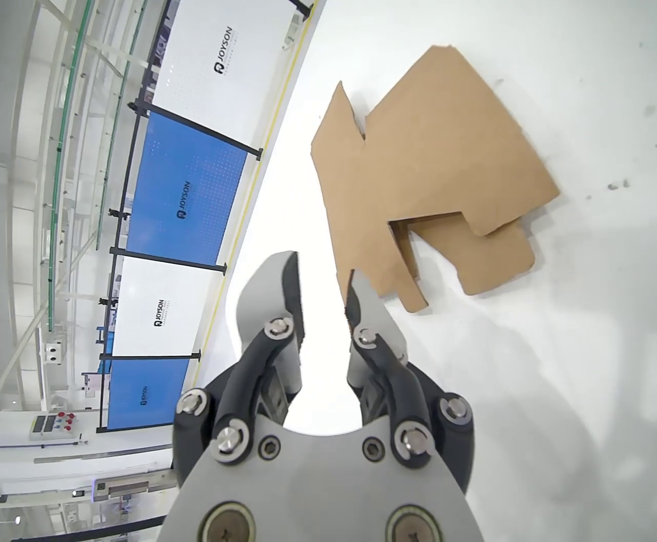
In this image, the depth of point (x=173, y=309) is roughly ten feet.
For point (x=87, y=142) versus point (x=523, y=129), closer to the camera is point (x=523, y=129).
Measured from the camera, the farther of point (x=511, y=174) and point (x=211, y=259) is point (x=211, y=259).
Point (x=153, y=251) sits eight feet from the camera.
